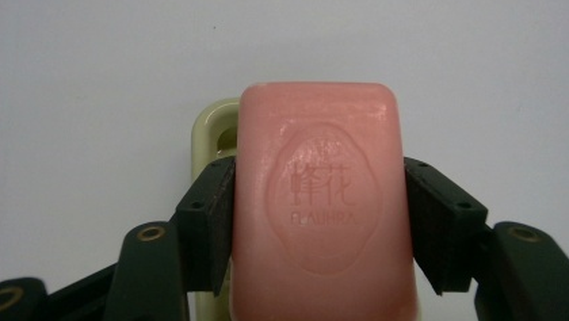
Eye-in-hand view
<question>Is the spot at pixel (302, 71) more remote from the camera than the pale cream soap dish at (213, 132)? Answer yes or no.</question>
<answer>yes</answer>
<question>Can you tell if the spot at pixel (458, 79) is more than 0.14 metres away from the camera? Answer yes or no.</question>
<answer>yes</answer>
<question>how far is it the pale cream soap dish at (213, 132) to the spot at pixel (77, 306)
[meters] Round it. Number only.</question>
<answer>0.09</answer>
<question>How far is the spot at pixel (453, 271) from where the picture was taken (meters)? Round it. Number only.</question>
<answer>0.07</answer>
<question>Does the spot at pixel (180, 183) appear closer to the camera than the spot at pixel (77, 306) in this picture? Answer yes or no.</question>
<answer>no</answer>
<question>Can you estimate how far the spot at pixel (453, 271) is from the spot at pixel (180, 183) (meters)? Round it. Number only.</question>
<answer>0.13</answer>
